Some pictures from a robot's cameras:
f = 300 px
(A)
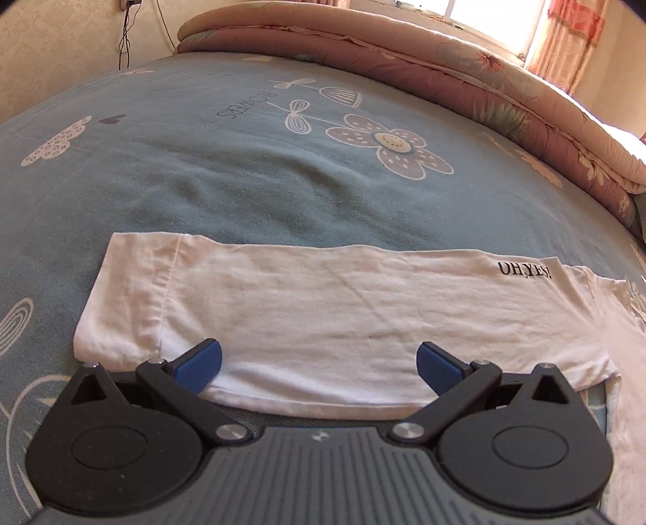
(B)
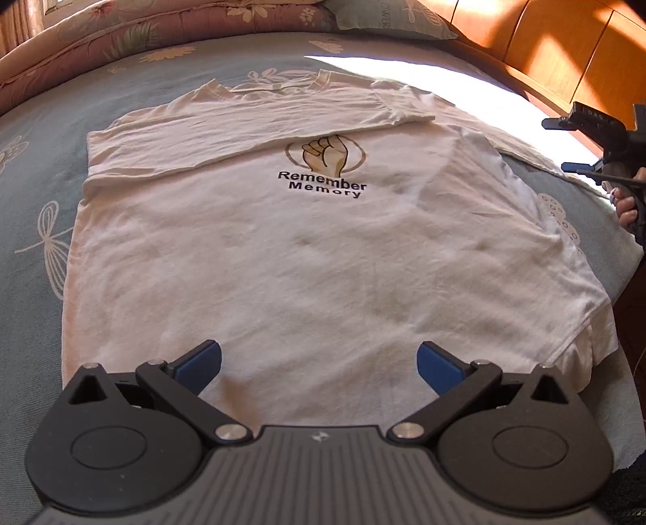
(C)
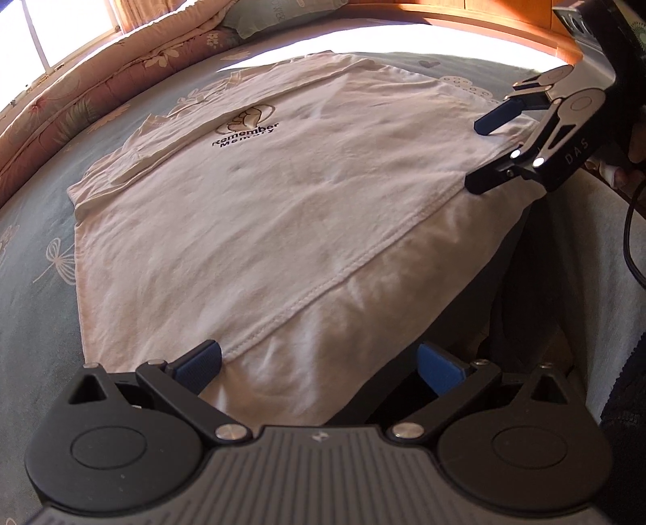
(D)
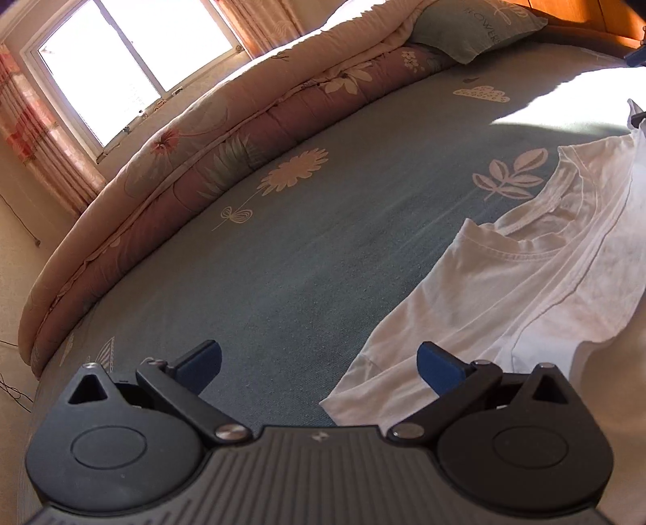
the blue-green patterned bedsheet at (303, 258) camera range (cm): 34.0
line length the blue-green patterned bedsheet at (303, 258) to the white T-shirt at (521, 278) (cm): 22.7
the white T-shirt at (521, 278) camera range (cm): 19.5
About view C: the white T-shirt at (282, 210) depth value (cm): 20.4
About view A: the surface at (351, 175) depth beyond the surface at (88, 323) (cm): 15.6
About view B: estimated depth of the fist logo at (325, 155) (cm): 27.1
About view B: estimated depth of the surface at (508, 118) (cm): 44.4
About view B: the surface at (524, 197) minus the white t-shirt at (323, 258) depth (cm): 8.6
